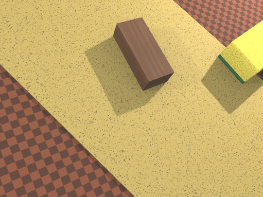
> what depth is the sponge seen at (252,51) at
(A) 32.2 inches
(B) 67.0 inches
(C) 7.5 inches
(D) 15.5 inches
(D) 15.5 inches
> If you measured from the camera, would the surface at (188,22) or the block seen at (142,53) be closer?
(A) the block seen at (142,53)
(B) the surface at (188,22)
(A) the block seen at (142,53)
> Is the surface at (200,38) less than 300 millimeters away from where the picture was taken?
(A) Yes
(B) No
(B) No
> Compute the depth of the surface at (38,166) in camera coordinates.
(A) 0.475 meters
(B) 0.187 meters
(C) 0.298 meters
(C) 0.298 meters
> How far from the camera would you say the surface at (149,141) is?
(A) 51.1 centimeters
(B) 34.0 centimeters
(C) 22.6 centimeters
(B) 34.0 centimeters
